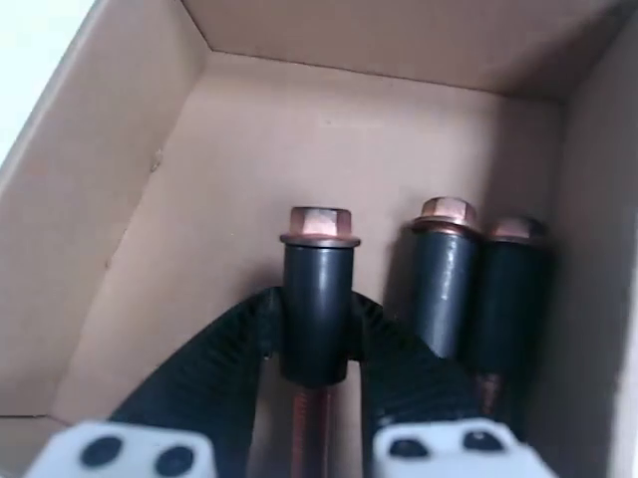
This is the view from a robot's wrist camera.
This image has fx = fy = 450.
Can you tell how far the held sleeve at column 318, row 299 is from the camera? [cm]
12.4 centimeters
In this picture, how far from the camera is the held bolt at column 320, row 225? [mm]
125 millimeters
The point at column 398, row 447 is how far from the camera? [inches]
3.0 inches
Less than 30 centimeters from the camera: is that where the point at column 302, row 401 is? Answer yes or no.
yes
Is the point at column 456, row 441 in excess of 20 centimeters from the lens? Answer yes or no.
no
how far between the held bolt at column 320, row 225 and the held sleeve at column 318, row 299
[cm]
2.0 centimeters
